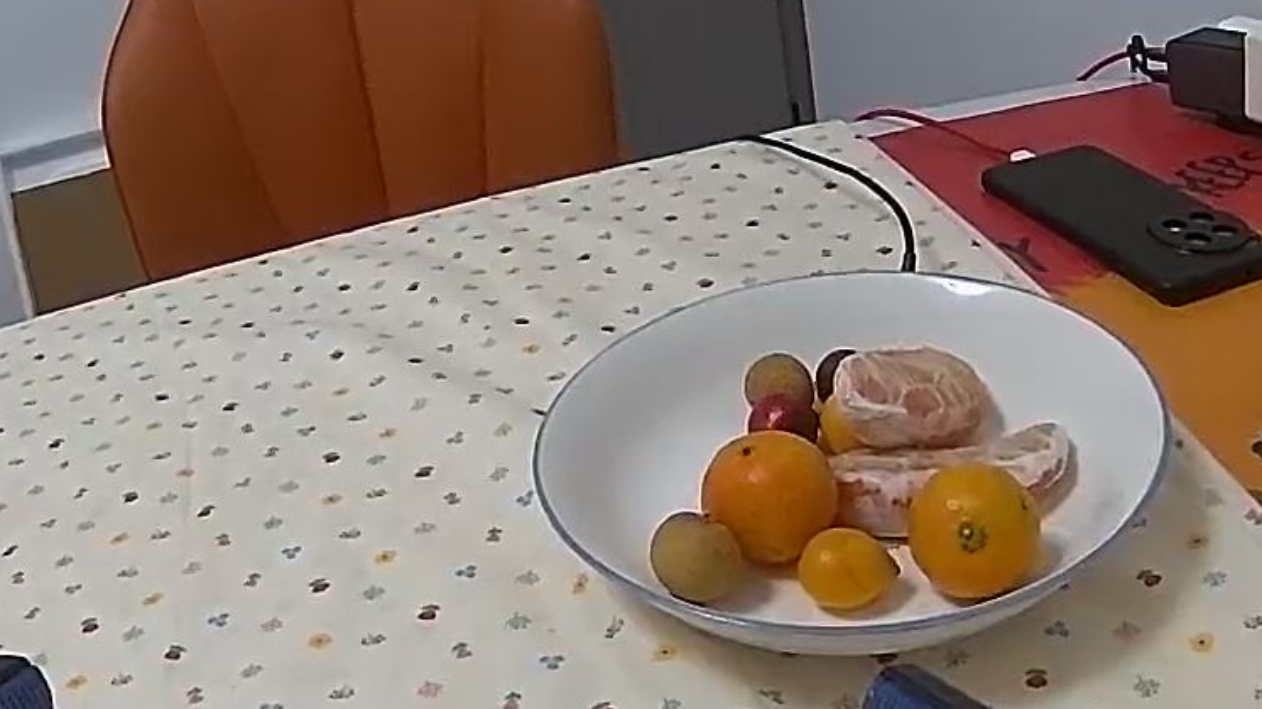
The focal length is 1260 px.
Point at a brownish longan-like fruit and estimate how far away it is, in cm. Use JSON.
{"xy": [695, 556], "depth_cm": 36.7}
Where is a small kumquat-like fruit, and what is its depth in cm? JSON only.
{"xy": [850, 568], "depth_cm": 35.6}
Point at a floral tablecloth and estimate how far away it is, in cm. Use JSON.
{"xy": [331, 573], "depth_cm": 45.0}
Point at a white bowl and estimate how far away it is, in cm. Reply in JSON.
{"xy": [1075, 353], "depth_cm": 40.7}
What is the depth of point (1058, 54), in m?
1.296
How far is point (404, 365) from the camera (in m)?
0.574
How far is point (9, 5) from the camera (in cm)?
195.9
